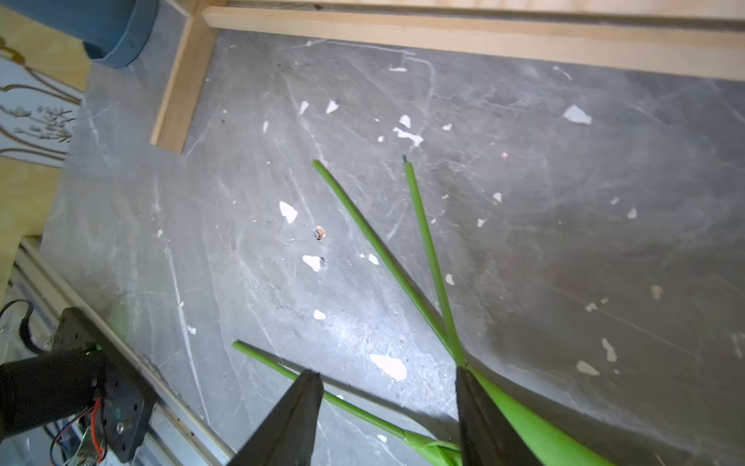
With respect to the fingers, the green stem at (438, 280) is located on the right.
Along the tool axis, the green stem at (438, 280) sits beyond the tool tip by 8 cm.
